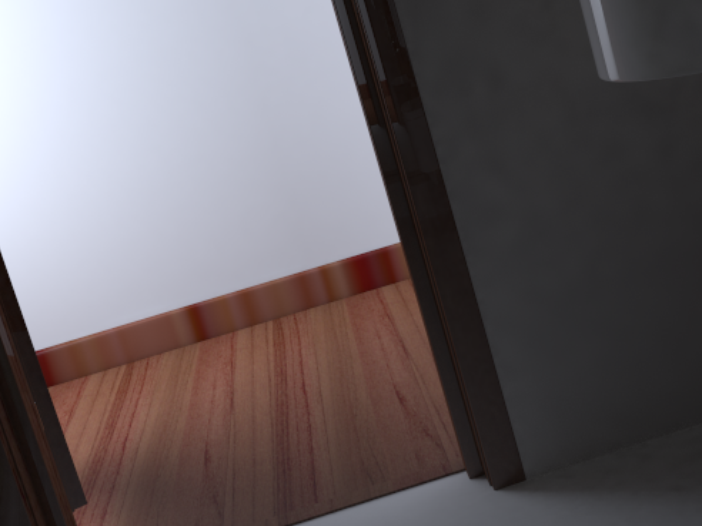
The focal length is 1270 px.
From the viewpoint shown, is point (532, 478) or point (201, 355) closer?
point (532, 478)

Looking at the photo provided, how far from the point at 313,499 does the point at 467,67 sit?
2.86 ft

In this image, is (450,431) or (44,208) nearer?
(450,431)

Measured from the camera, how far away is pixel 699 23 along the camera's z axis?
142 cm

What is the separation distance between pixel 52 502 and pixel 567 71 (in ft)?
3.74

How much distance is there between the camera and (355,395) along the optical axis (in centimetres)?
288

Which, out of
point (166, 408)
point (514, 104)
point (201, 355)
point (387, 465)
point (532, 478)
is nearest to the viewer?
point (514, 104)

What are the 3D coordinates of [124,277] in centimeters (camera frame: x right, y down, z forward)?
(-64, 4, 370)

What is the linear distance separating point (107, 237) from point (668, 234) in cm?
197

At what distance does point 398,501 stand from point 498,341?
1.18 feet

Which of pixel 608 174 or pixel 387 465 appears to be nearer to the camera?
pixel 608 174

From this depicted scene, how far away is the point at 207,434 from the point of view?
115 inches

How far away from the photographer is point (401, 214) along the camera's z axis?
7.13 feet

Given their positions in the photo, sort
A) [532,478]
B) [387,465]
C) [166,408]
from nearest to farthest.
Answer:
[532,478]
[387,465]
[166,408]

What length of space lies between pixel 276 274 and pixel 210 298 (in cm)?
20

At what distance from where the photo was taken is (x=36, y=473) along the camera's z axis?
222 centimetres

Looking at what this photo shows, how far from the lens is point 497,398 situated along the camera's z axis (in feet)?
7.13

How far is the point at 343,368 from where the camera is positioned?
3099 mm

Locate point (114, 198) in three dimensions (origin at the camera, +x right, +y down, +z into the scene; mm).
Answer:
(-667, -185, 3646)

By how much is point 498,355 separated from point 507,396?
0.25 ft

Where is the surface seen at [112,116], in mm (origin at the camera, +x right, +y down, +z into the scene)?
(-670, -415, 3597)

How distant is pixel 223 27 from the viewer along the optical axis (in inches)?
140

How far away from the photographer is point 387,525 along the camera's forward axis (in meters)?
2.21
